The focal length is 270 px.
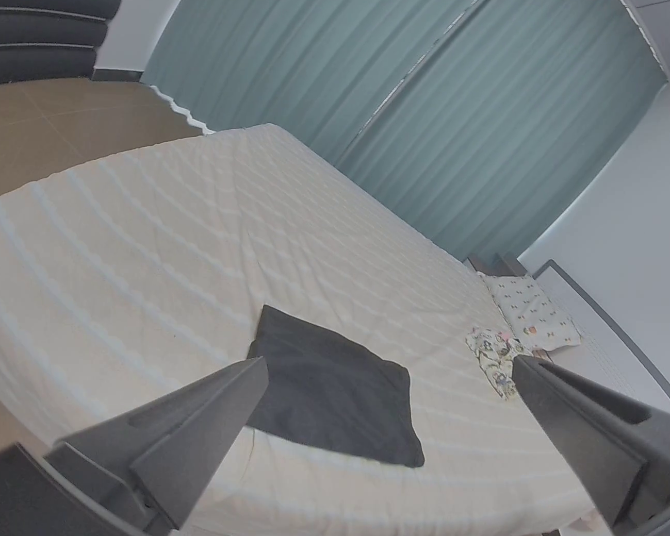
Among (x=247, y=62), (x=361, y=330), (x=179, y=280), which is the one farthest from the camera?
(x=247, y=62)

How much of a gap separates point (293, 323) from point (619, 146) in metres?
2.656

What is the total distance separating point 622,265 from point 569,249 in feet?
1.488

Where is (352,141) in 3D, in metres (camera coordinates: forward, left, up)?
(1.656, -0.097, 0.837)

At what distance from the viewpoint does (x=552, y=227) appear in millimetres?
1685

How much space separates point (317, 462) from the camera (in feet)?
1.098

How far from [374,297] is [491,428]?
47.7 cm

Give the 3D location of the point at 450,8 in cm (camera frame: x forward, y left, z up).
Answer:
(107.7, -64.0, 159.9)

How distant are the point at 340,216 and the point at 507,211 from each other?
4.970 feet

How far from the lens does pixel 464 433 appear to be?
521 millimetres

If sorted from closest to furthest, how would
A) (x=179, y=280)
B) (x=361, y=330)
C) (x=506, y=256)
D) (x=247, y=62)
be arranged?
(x=179, y=280)
(x=361, y=330)
(x=247, y=62)
(x=506, y=256)

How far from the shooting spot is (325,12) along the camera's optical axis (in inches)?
48.61

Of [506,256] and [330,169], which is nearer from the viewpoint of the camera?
[330,169]

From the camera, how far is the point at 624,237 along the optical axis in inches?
41.38

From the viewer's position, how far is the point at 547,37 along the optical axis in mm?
1005

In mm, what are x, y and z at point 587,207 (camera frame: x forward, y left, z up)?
(1417, -1876, 405)

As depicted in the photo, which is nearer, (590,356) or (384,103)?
(590,356)

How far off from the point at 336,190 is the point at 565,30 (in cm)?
198.4

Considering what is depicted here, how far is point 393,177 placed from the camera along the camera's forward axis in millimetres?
1748

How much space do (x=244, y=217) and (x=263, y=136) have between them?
65.2 centimetres

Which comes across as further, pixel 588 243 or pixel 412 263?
pixel 588 243

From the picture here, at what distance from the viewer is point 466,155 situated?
5.175ft

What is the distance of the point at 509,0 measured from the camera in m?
0.943
